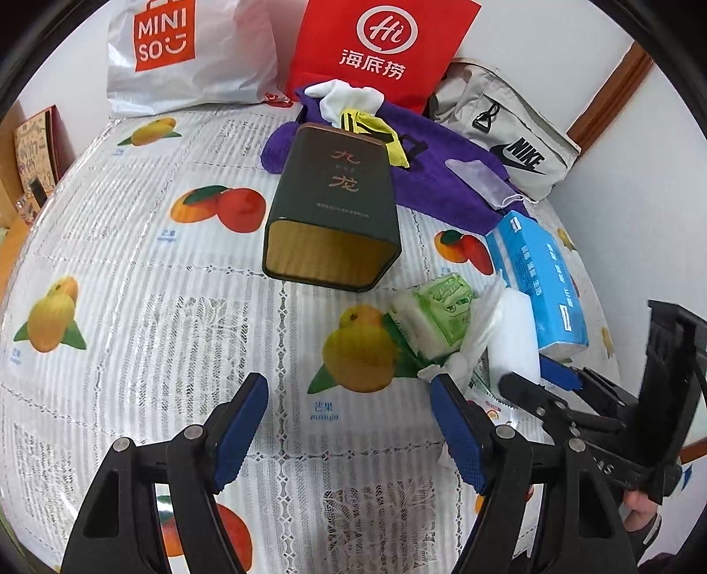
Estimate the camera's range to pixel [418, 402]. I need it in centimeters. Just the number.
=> 17.8
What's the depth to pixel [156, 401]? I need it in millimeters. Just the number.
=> 124
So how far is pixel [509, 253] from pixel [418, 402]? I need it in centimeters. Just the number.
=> 19.3
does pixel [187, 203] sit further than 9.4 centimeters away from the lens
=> Yep.
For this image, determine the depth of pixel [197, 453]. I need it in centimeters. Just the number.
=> 6.2
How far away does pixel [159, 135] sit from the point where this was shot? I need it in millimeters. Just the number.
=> 212
